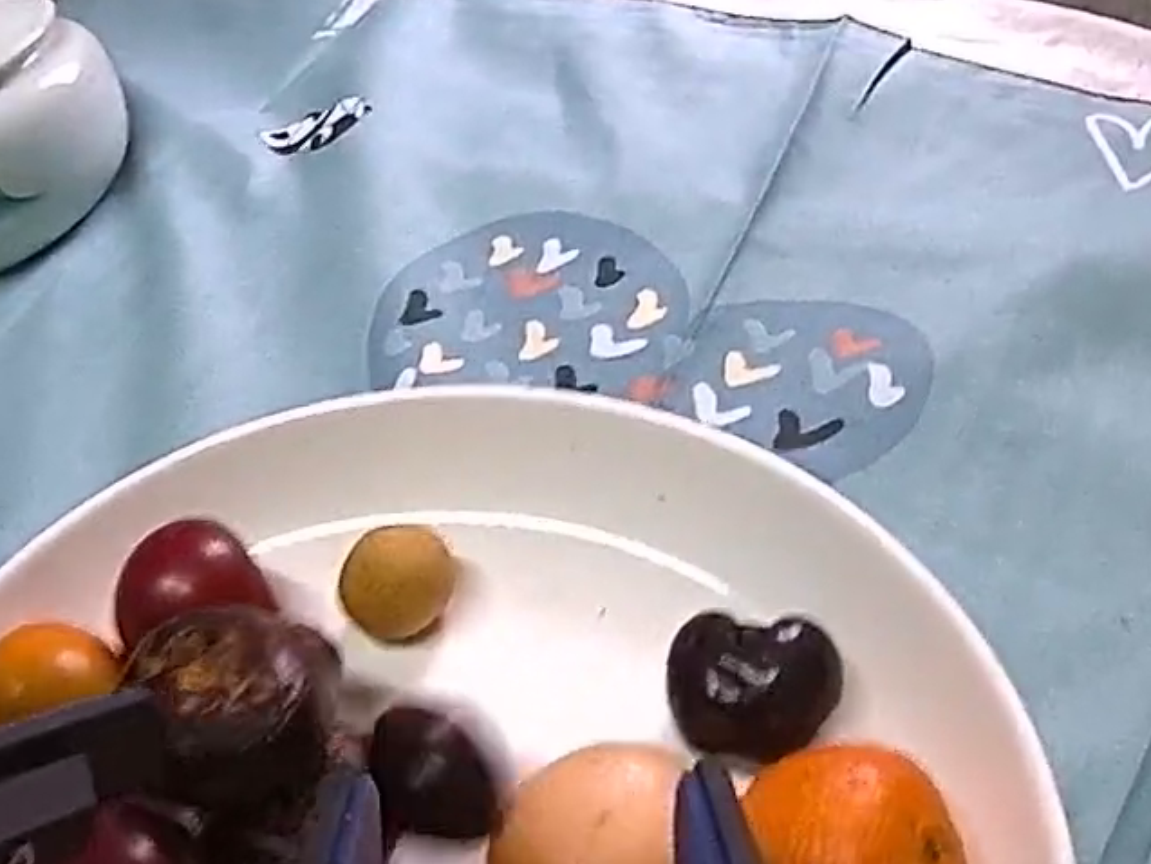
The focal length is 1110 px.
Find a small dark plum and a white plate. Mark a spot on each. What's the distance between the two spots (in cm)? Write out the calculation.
Small dark plum: at (434, 770), depth ≈ 22.2 cm
White plate: at (963, 638), depth ≈ 20.8 cm
Gap in the image plane ≈ 10.9 cm
Depth gap = 22.2 - 20.8 = 1.4 cm
Total distance = √(gap in the image plane² + depth gap²) = √(10.9² + 1.4²) = 11.0 cm
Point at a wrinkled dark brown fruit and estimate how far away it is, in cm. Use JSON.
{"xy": [239, 707], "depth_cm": 19.8}
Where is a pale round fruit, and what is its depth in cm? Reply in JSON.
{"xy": [591, 854], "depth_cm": 18.8}
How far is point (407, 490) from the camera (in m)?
0.269
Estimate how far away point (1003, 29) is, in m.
0.416
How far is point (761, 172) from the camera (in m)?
0.366
